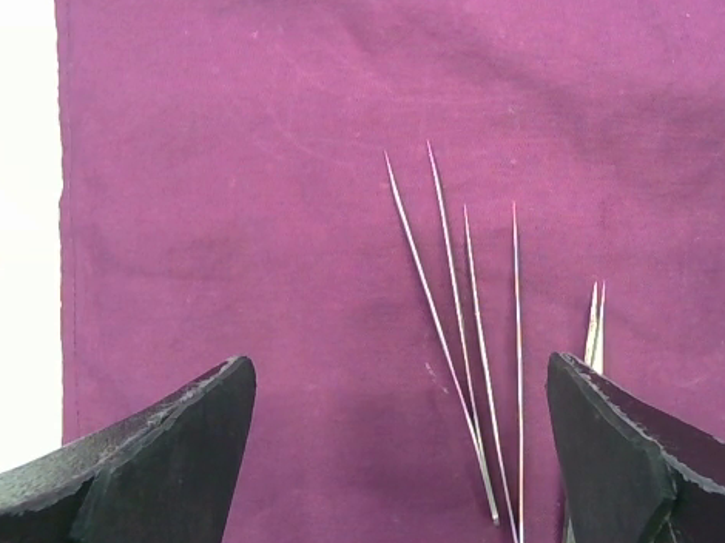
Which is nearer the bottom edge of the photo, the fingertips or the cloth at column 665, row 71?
The fingertips are closer to the bottom edge than the cloth at column 665, row 71.
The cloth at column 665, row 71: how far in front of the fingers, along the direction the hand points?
Close to 0.116 meters.
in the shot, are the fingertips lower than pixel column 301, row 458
No.
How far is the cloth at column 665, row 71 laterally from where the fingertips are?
Looks like 0.092 meters right.
